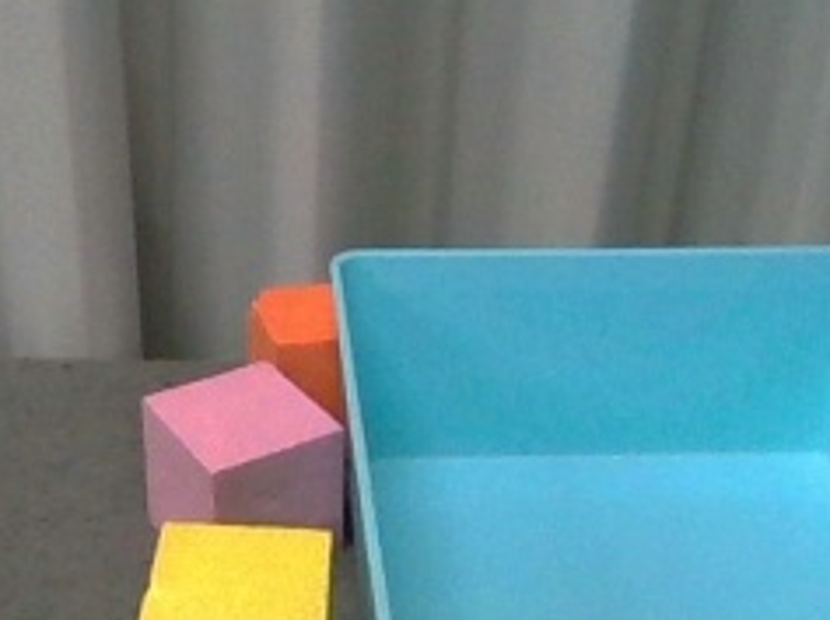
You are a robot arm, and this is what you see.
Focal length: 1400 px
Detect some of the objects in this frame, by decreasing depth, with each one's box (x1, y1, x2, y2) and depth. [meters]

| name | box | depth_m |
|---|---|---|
| orange cube | [249, 284, 347, 424] | 0.606 |
| pink cube | [144, 364, 347, 532] | 0.527 |

